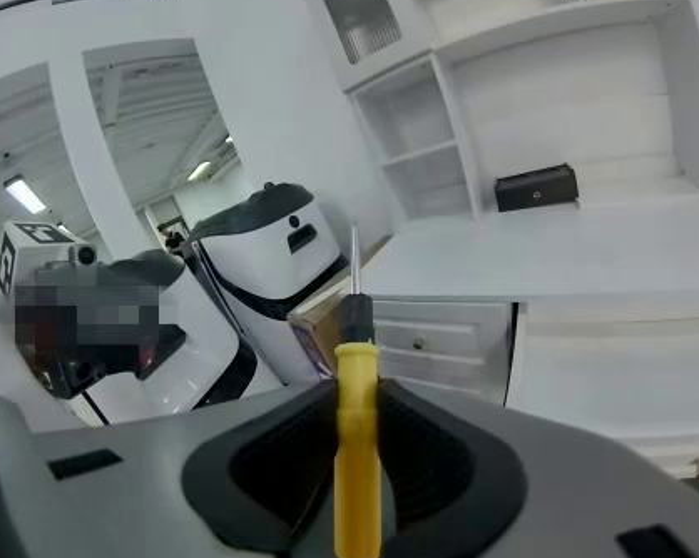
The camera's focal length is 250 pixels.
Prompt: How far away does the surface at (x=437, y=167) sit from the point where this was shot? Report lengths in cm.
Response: It's 82.3 cm away.

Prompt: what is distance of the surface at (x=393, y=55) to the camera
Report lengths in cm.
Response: Close to 50.6 cm.

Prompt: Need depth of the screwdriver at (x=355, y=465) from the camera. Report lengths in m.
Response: 0.106 m, roughly.

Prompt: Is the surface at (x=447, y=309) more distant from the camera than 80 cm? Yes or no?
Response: no

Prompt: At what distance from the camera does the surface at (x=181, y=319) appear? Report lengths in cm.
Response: Estimated at 59.5 cm.

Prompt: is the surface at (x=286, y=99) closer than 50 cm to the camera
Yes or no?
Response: no

